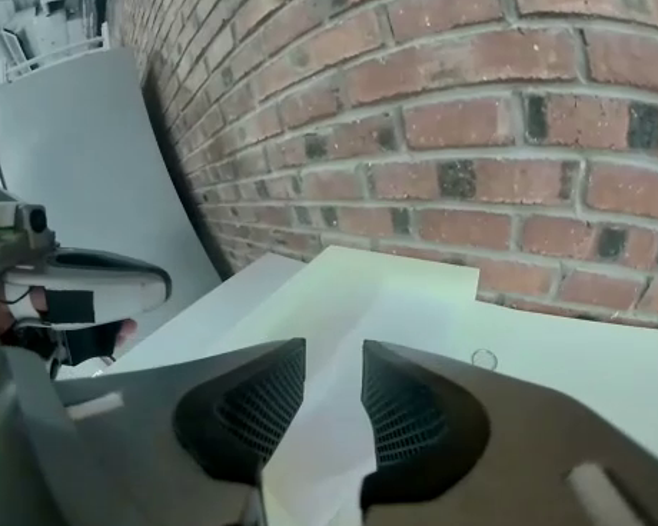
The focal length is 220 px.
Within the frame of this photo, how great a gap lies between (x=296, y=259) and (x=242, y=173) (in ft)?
0.759

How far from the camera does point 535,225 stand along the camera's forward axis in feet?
0.556

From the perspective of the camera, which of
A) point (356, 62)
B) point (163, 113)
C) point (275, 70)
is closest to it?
point (356, 62)

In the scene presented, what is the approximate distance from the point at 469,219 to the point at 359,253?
0.570ft

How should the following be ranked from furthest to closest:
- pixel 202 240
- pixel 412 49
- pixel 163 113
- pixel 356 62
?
1. pixel 202 240
2. pixel 163 113
3. pixel 356 62
4. pixel 412 49

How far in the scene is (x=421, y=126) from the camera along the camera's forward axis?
188 mm

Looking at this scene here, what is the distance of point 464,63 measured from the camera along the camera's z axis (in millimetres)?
126

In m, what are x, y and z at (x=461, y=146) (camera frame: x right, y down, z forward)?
(0.133, -0.115, 0.176)

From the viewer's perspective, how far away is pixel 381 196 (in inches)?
10.59

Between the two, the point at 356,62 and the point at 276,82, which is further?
the point at 276,82

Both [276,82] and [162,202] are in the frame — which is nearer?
[276,82]

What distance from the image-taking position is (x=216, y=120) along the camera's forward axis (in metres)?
0.389

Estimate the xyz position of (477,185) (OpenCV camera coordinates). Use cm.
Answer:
(15.5, -7.9, 18.9)

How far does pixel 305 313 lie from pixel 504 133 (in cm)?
30.2

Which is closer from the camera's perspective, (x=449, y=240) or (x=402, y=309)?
(x=449, y=240)

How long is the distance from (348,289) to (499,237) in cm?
20.8

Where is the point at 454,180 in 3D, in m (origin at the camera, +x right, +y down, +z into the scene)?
(0.135, -0.087, 0.201)

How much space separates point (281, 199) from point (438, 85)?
325mm

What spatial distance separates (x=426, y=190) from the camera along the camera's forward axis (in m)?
0.228

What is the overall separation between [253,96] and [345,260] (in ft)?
1.053

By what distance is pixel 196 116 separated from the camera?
431 millimetres

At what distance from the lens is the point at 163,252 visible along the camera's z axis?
626 millimetres

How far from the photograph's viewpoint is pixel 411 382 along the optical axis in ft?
0.245
